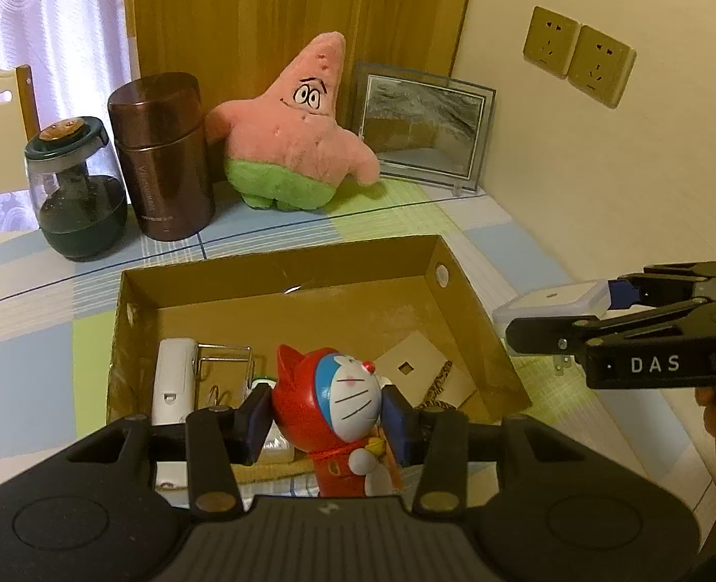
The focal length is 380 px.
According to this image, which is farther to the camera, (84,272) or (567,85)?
(567,85)

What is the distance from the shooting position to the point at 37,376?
0.923 feet

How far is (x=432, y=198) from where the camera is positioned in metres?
0.572

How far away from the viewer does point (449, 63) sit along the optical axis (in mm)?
567

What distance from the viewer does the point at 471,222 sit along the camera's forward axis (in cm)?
54.9

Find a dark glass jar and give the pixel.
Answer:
(75, 189)

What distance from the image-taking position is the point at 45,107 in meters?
0.727

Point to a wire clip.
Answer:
(251, 364)

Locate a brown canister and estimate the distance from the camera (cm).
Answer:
(162, 153), 35.9 cm

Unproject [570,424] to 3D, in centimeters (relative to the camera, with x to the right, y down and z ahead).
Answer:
(23.1, 14.0, 34.6)

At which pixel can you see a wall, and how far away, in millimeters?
[620, 189], 395 millimeters

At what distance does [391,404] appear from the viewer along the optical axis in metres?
0.124

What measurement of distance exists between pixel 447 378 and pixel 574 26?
0.477 metres

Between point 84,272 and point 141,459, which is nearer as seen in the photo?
point 141,459

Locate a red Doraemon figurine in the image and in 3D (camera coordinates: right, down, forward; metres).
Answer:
(338,404), at (-0.006, 0.039, 0.127)

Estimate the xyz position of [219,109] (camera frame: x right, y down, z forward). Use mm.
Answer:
(-171, -231, 423)

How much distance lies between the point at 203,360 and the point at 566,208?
1.664ft

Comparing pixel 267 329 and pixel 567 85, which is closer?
pixel 267 329

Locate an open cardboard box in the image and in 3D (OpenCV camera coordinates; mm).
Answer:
(471, 312), at (113, 20, 365)

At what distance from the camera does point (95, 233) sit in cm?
37.2

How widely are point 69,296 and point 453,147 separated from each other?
0.574 metres

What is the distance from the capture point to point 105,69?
88.2 cm

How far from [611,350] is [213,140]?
47.1 centimetres
